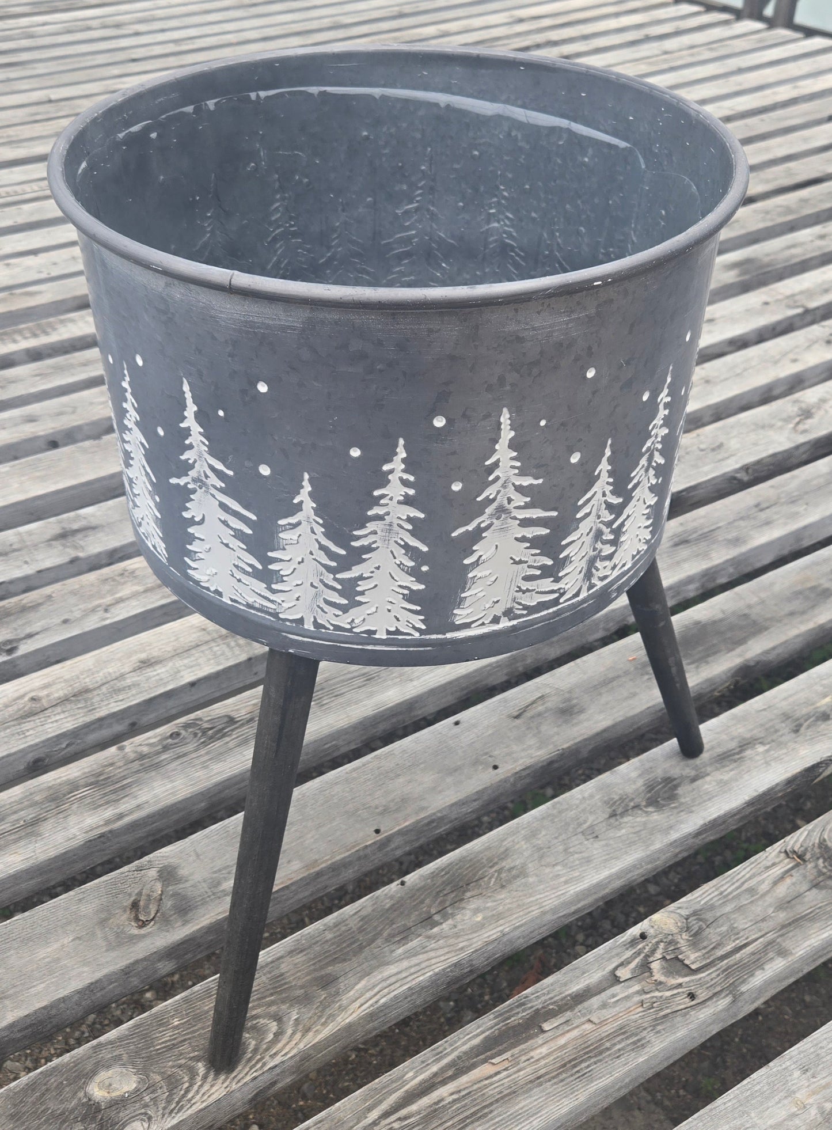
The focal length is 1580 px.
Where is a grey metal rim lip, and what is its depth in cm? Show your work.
Location: (397, 297)
Edges: (63, 212), (741, 201)
Apparent span = √((741 − 63)² + (212 − 201)²) = 678 px
True span ≈ 33.9 cm
Depth = focal length × true span / apparent span = 1580 × 33.9 / 678 = 79.0 cm
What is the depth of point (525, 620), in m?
0.92
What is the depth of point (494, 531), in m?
0.87
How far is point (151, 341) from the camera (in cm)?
84.4
